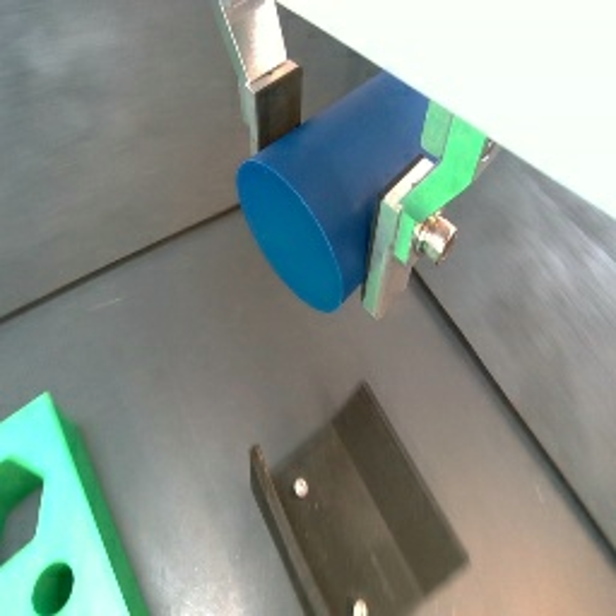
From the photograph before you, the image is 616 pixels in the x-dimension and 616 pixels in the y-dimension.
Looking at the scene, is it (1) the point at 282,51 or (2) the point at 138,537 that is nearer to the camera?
(1) the point at 282,51

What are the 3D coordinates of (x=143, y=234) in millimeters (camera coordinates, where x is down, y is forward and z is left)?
(-57, 372, 156)

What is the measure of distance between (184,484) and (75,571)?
0.085 metres

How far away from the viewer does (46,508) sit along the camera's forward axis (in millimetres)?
232

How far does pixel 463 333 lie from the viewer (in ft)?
1.190

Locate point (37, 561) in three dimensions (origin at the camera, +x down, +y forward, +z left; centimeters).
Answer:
(11.1, 22.0, 15.5)

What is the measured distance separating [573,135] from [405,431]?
289mm

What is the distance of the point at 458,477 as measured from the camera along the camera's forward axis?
315 mm

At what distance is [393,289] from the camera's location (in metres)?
0.129

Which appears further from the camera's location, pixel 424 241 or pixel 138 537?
pixel 138 537

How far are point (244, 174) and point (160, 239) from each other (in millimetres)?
271

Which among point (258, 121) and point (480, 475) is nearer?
point (258, 121)

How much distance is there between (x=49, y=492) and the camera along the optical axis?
0.236 meters

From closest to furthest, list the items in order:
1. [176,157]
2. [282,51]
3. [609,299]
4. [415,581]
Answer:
[282,51]
[415,581]
[609,299]
[176,157]

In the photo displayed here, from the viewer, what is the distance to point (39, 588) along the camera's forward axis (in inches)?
8.63

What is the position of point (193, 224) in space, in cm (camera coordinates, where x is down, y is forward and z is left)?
(-6.7, 39.4, 11.2)

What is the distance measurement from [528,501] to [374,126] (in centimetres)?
29.3

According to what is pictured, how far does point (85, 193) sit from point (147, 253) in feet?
0.223

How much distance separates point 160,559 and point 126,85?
30.5 cm

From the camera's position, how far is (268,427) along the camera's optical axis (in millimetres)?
318

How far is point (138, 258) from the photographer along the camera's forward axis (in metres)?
0.376

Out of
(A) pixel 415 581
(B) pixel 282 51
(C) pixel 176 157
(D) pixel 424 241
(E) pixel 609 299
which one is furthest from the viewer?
(C) pixel 176 157

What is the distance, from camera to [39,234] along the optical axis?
0.333 m
